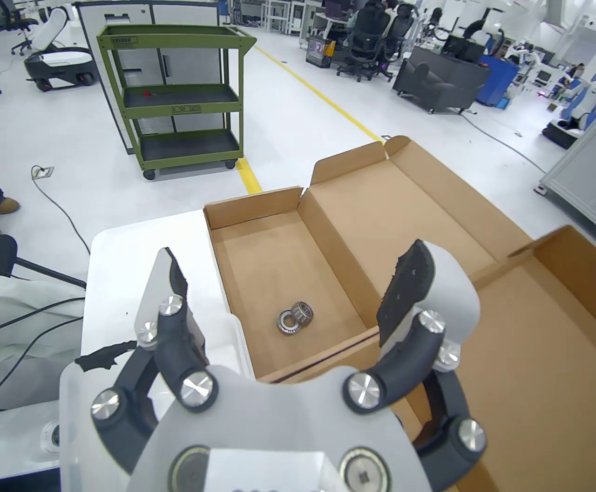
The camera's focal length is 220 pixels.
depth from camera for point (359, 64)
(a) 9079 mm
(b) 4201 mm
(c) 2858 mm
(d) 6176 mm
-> c
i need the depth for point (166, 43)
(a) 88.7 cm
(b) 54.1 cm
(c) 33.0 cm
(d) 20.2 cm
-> a
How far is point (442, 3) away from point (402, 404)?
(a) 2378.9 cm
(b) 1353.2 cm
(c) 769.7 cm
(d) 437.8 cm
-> d
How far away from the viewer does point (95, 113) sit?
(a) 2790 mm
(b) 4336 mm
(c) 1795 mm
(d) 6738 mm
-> c
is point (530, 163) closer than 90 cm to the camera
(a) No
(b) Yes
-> a
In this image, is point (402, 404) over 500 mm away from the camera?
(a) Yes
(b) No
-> b
